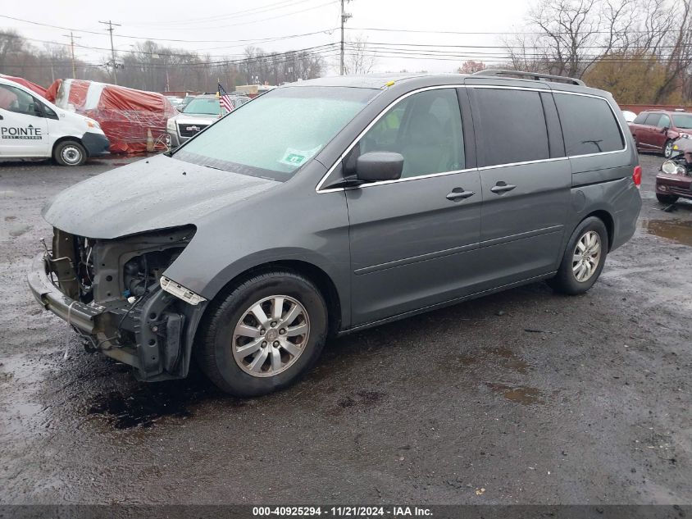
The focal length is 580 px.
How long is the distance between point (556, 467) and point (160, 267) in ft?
7.74

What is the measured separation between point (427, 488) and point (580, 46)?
2102 inches

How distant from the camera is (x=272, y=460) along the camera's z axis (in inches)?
114

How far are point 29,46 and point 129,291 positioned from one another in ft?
246

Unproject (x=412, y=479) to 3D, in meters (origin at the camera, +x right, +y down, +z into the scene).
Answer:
(0.32, 1.05, 2.78)

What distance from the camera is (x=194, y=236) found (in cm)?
308

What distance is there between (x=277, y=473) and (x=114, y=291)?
4.42ft

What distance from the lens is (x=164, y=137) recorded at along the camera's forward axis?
1754 centimetres

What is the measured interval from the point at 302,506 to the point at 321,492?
121mm

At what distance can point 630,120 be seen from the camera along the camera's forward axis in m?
18.6

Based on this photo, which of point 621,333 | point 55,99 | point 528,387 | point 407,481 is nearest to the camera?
point 407,481

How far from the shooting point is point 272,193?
11.0 feet

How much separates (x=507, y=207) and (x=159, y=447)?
295 centimetres

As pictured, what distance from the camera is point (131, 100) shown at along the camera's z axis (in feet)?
54.9

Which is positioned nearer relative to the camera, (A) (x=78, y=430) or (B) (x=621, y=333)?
(A) (x=78, y=430)

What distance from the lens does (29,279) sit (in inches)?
141

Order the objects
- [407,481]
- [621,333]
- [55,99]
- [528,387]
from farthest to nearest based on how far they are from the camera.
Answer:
[55,99]
[621,333]
[528,387]
[407,481]

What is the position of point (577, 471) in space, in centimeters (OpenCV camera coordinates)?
(116, 106, 290)

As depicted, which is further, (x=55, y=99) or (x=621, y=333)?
(x=55, y=99)

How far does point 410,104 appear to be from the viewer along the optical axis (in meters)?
3.96

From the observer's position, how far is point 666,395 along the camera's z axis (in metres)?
3.70

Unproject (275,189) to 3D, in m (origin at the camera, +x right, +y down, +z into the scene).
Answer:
(-0.41, -0.41, 3.38)

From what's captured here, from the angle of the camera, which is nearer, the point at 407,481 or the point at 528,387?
the point at 407,481
